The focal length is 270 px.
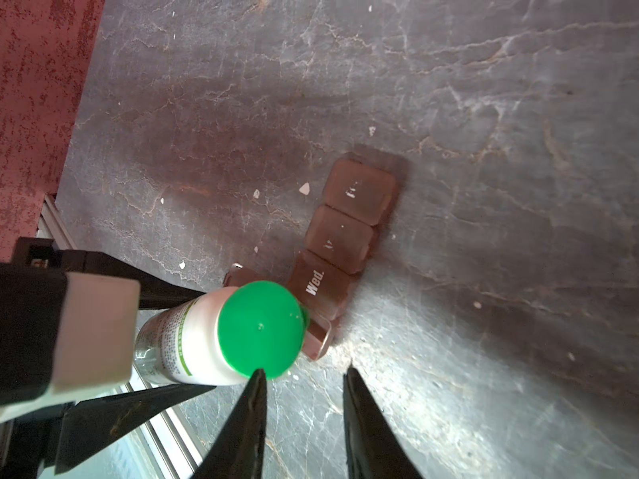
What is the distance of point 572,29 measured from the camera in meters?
0.133

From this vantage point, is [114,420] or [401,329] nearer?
[114,420]

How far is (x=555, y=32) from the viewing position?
5.34 inches

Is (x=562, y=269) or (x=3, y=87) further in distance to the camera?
(x=3, y=87)

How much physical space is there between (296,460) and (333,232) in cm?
15.6

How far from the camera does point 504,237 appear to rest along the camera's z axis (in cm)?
14.2

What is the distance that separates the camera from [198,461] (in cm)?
24.2

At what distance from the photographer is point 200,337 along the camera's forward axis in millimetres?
135

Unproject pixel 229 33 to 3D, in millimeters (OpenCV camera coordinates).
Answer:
(-88, -189, 253)

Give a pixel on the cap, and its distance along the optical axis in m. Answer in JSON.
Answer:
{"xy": [259, 327], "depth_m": 0.118}

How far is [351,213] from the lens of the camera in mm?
157

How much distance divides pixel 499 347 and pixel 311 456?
13.8cm

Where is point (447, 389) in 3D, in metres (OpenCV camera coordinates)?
(0.068, 0.075, 0.151)

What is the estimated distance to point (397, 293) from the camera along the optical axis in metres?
0.165

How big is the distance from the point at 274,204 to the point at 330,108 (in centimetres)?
7.9

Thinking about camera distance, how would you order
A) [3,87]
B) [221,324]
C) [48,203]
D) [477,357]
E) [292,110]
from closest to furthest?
1. [221,324]
2. [477,357]
3. [292,110]
4. [3,87]
5. [48,203]

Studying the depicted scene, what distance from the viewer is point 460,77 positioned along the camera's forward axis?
0.506 ft

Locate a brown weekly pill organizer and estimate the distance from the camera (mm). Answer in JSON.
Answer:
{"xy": [340, 244], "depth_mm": 160}

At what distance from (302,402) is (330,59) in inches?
9.16
